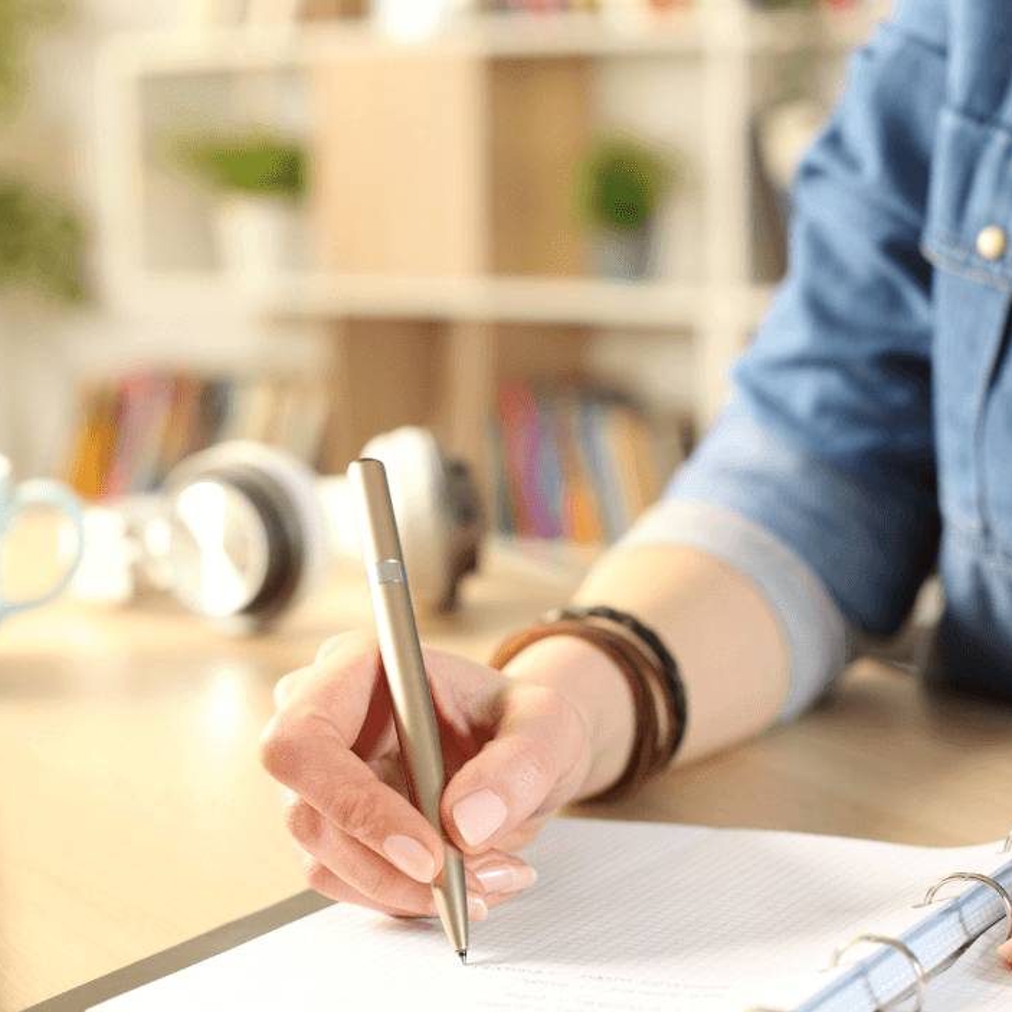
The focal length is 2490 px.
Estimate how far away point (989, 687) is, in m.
0.913
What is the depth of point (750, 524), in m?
0.867
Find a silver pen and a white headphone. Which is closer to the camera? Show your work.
Silver pen: at (410, 681), depth: about 64.2 cm
White headphone: at (277, 533), depth: about 99.0 cm
Depths: 64.2 < 99.0
Closer: silver pen
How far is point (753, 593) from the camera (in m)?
0.841
